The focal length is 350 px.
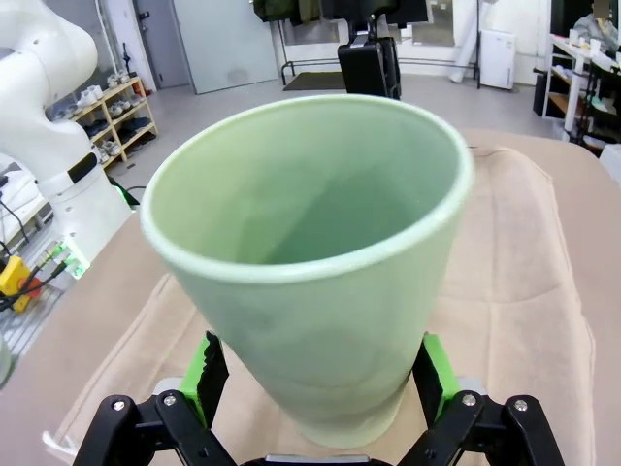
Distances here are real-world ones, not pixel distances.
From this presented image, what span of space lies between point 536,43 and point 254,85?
3.125 meters

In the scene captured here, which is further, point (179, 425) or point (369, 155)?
point (369, 155)

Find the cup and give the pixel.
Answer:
(310, 253)

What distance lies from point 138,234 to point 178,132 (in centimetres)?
295.5

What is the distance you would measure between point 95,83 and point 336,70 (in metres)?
2.466

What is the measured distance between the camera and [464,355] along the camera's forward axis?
0.643 feet

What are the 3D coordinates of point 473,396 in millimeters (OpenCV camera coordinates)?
(47, 46, 90)

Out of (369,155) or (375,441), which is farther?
(375,441)

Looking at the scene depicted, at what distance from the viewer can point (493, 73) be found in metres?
2.912

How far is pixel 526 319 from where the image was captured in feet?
0.679

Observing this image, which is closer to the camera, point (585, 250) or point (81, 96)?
point (585, 250)

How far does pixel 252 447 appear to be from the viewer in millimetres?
176

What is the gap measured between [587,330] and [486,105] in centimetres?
304.1

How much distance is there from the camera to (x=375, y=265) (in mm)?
58

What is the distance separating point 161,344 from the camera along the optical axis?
24.2cm

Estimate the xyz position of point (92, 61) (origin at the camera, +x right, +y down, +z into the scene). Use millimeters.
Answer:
(-358, -289, 433)

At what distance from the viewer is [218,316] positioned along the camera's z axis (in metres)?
0.073

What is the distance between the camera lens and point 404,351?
0.090m
